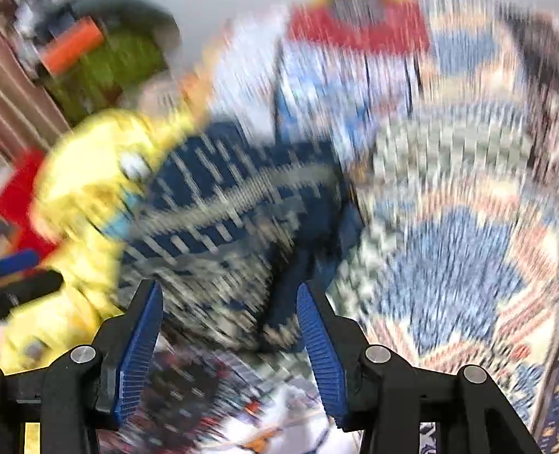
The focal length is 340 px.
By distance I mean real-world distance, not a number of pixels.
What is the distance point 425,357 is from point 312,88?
33.6 cm

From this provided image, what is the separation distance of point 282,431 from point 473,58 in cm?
42.4

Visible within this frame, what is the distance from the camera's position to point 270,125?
41.8 cm

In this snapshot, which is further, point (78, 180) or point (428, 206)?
point (78, 180)

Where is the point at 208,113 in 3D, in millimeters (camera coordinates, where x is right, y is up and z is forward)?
(-89, 146, 413)

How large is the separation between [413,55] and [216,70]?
272 mm

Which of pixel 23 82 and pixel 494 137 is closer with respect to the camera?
pixel 494 137

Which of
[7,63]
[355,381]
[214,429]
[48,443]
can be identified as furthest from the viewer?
[7,63]

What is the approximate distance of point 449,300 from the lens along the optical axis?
0.204 meters

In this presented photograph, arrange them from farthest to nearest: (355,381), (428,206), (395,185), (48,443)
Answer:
(395,185) → (428,206) → (355,381) → (48,443)

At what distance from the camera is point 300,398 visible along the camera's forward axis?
19.9 cm

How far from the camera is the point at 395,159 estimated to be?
0.316 meters

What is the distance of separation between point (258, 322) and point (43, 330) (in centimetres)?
25.9

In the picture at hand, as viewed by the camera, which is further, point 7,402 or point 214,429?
point 214,429

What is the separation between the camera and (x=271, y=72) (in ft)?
1.333

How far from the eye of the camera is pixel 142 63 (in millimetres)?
1333

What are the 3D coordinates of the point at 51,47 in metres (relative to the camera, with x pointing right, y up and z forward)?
(-0.863, 0.702, 0.964)

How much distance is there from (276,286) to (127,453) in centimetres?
17.5

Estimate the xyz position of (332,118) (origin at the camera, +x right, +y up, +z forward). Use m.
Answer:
(0.070, 0.135, 0.409)

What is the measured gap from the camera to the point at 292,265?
0.251m

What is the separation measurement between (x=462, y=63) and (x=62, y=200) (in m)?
0.528

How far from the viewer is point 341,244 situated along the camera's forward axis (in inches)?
10.81

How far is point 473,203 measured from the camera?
0.233 m
